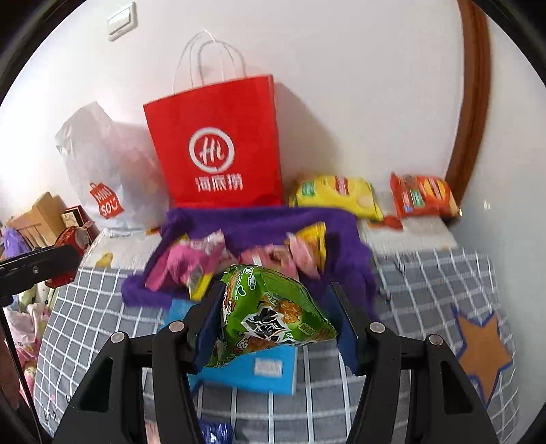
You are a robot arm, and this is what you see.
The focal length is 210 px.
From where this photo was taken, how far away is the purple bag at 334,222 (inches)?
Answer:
14.3 in
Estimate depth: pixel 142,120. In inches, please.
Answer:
14.5 in
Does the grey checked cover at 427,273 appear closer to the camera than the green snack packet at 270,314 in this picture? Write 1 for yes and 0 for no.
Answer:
0
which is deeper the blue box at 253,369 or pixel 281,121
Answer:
pixel 281,121
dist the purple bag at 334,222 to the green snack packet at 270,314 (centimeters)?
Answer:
30.2 cm
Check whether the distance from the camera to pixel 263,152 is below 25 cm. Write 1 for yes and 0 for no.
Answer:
0
